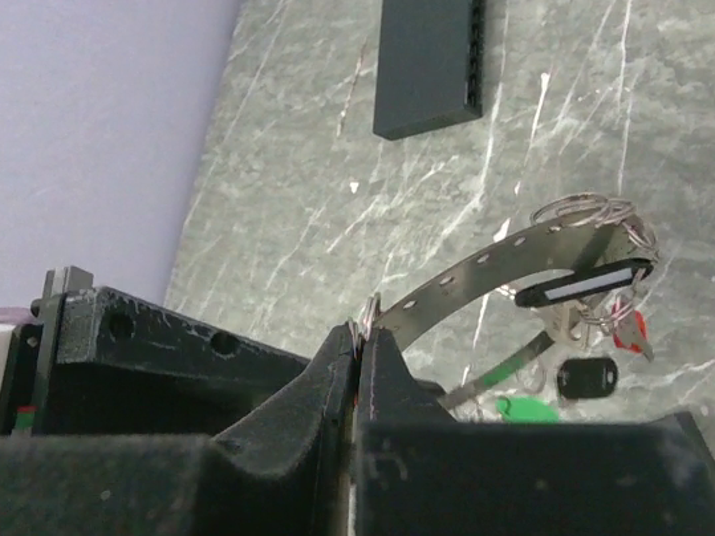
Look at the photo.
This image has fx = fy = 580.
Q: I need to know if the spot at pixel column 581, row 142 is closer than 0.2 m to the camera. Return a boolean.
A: false
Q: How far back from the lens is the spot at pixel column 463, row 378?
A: approx. 0.434 m
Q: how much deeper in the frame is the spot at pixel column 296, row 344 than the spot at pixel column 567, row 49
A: approx. 0.173 m
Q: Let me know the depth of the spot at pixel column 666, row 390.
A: approx. 0.330 m
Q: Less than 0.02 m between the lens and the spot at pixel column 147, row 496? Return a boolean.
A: false
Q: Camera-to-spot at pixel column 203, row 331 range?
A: approx. 0.178 m
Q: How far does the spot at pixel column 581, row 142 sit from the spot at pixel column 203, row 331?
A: approx. 0.315 m
